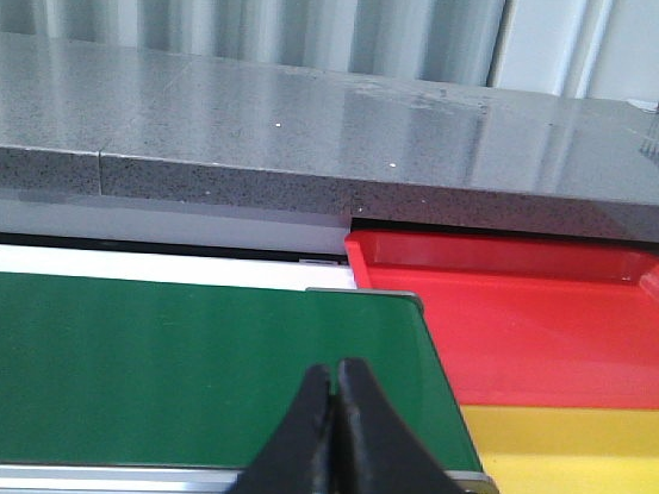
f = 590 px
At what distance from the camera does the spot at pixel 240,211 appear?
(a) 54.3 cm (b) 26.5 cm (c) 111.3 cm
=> a
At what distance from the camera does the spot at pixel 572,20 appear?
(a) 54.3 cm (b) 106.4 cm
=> b
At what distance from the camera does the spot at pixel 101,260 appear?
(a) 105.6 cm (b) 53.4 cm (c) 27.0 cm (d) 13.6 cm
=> b
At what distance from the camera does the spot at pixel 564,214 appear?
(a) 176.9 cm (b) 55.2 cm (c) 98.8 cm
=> b
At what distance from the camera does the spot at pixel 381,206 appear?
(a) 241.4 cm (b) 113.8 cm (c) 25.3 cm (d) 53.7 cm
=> d
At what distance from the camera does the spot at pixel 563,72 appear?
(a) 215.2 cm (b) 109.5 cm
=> b
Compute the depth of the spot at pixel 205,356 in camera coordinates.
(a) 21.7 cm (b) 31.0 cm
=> b
